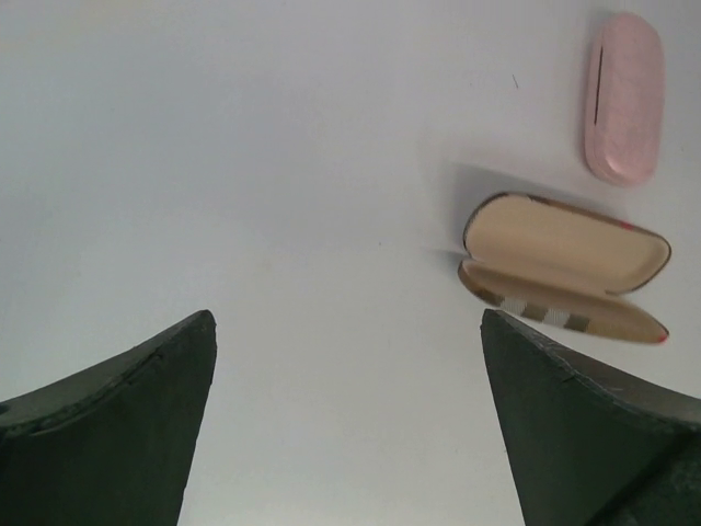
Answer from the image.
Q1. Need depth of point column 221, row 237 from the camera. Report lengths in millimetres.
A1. From where the picture was taken, point column 221, row 237 is about 316 mm away.

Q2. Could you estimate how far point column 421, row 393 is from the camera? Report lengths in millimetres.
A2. Seen from the camera, point column 421, row 393 lies at a depth of 327 mm.

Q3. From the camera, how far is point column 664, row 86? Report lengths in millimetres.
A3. From the lens, point column 664, row 86 is about 444 mm away.

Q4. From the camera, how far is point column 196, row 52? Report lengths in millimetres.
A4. Point column 196, row 52 sits 338 mm from the camera.

